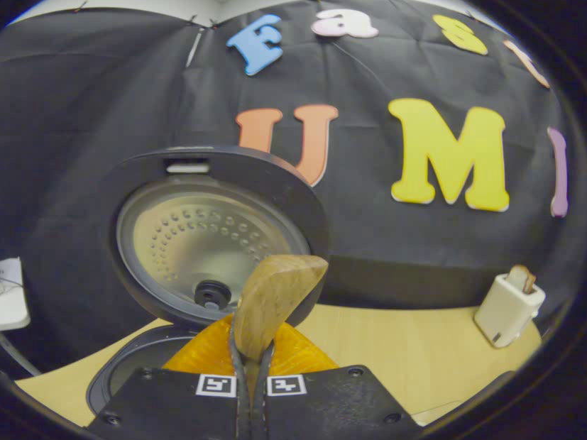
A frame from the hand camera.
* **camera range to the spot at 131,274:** 178 millimeters
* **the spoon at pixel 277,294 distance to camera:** 101 millimeters
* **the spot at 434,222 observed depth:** 553 millimeters
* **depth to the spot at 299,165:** 703 millimeters
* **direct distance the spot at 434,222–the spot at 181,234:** 613 millimeters
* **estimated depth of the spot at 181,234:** 166 millimeters
